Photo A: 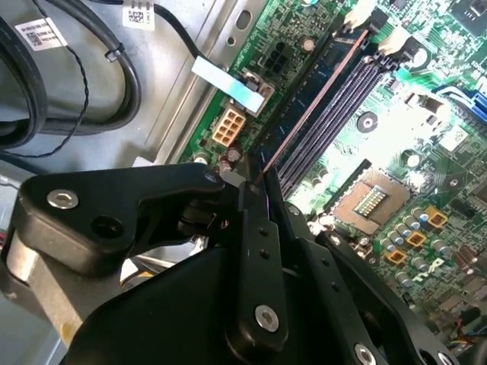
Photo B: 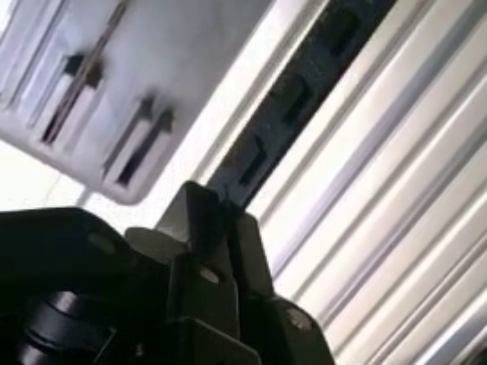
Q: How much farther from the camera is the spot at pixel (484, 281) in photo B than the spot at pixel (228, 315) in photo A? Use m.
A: 0.302
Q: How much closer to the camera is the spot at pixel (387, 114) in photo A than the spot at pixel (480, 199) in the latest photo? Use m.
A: 0.185
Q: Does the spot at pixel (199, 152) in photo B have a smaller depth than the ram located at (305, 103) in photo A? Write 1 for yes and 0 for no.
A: 0
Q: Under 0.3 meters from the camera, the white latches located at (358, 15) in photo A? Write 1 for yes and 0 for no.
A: 1
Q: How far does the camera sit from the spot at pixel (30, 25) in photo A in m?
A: 0.144
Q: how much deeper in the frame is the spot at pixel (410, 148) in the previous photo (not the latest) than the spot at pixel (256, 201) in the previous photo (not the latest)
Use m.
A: 0.059
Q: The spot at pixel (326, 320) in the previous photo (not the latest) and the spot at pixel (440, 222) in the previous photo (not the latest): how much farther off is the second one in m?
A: 0.125
